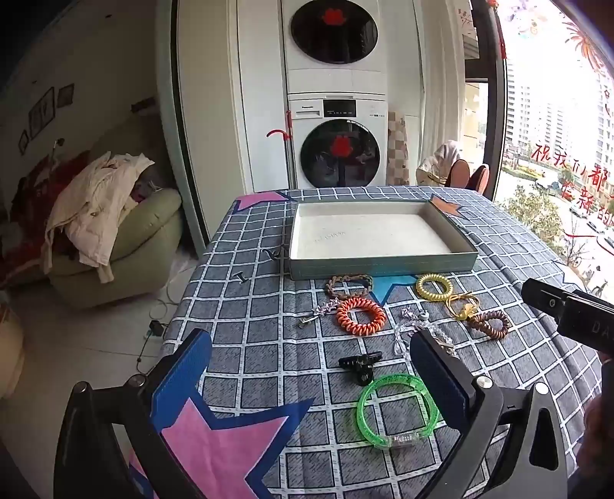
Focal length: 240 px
Operator: Distance from camera to the point at (461, 377): does it exceed 3.6 centimetres? Answer in JSON.
Robot: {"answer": true}
Operator: Check if the point at (340, 73) is closer to camera than the point at (494, 231). Answer in JSON.
Robot: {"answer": false}
Operator: what is distance of the point at (184, 374) to the camera
Report lengths in centimetres. Answer in JSON.
Robot: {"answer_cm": 7.8}
Operator: Is the point at (413, 418) more than 30 centimetres from where the picture was taken? Answer in JSON.
Robot: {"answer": false}
Operator: Please tell me the depth of the point at (426, 263) as seen from the camera. Report lengths in centimetres. Answer in JSON.
Robot: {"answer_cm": 30.5}
Operator: Estimate the distance between the camera and the point at (389, 113). Report lengths in centimetres. Answer in JSON.
Robot: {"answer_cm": 123.4}
